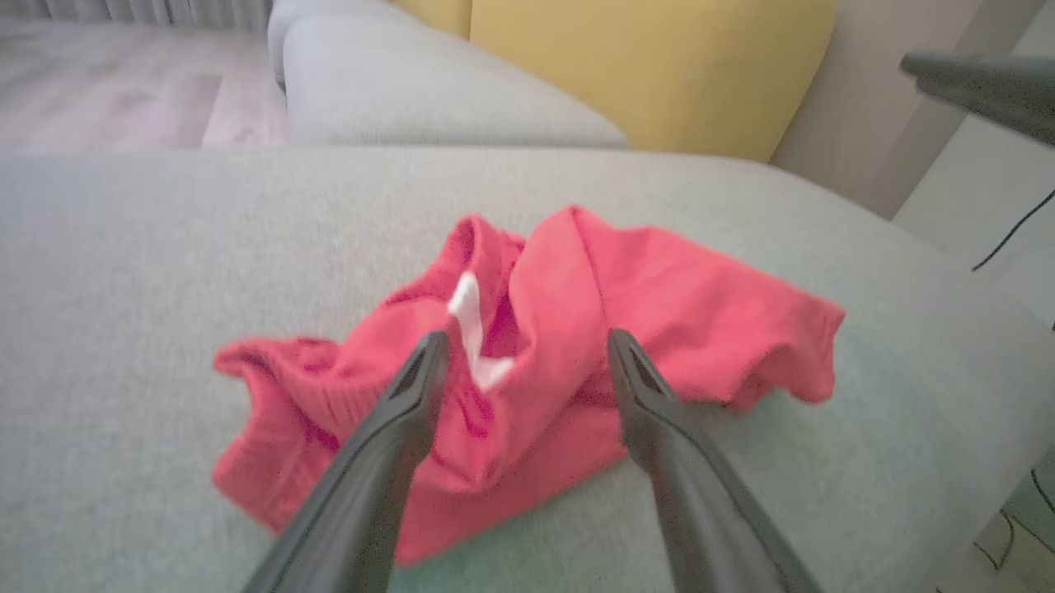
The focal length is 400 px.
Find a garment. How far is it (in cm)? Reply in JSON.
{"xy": [525, 299], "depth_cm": 14.4}
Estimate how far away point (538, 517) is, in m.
0.151
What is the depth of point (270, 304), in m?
0.193
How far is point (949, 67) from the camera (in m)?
0.163
